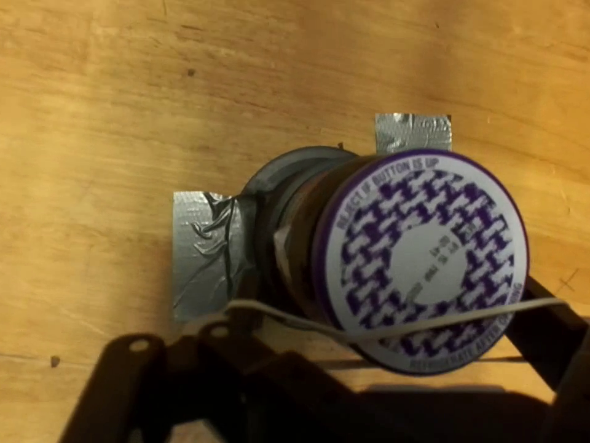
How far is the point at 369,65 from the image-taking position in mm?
260

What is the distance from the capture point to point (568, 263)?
0.290 metres

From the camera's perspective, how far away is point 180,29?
0.240 meters

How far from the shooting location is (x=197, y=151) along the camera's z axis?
24.3 centimetres

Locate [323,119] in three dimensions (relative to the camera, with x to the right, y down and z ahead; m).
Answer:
(0.016, -0.058, 0.256)

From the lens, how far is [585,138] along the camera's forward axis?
290mm

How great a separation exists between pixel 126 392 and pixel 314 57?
21.1 cm

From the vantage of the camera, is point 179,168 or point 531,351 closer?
point 531,351

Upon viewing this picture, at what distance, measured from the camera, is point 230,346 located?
0.108 m

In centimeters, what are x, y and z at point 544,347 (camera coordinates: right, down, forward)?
(7.3, 3.7, 13.2)

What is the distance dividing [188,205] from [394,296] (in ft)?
0.482

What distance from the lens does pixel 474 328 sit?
0.133 meters

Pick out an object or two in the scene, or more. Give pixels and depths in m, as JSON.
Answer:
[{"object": "pale elastic", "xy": [439, 323], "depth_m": 0.129}]

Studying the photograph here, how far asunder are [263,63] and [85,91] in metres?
0.093

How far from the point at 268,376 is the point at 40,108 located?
204 millimetres

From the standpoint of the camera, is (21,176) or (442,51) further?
(442,51)

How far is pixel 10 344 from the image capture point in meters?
0.227

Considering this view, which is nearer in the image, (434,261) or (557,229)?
(434,261)
